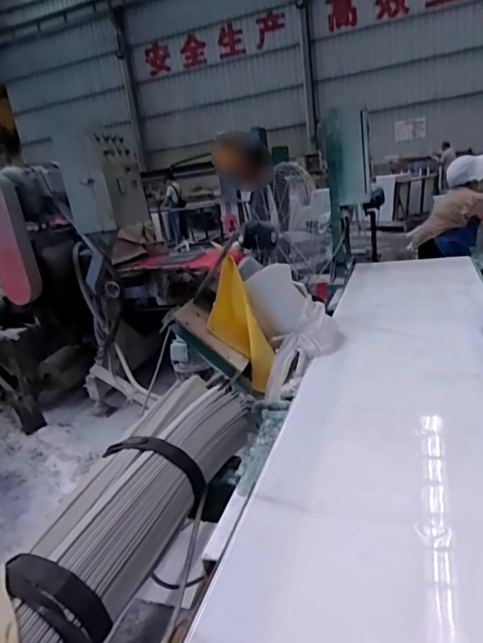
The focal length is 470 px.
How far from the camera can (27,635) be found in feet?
2.542

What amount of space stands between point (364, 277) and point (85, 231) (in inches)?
54.91

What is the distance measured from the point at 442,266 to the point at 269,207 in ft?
2.927

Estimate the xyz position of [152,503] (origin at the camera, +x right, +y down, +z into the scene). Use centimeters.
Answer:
(-19.7, 40.5, 104.4)

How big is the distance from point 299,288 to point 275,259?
0.675 metres

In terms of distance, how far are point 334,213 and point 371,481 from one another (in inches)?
65.82

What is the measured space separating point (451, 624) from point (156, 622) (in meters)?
0.734

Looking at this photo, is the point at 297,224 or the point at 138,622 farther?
the point at 297,224

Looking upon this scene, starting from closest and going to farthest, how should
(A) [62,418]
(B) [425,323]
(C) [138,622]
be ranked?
(C) [138,622]
(B) [425,323]
(A) [62,418]

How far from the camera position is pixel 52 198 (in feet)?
7.634

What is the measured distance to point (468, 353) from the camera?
1411mm

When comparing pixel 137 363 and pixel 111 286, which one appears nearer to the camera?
pixel 111 286

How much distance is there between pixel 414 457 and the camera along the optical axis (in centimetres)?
101.0

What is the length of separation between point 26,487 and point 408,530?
5.907ft

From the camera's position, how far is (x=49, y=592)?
0.833 m

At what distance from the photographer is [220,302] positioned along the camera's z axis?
1.518 metres

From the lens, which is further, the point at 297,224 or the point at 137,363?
the point at 137,363

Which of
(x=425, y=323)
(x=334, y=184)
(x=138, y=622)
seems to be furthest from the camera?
(x=334, y=184)

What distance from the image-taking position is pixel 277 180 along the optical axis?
7.587 feet

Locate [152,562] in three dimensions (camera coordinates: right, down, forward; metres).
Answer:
(-0.192, 0.521, 1.013)

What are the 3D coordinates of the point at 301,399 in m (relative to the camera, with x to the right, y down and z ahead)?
(0.161, 0.209, 1.267)

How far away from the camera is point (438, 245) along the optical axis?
106.47 inches

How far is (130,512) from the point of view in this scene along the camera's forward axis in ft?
3.314
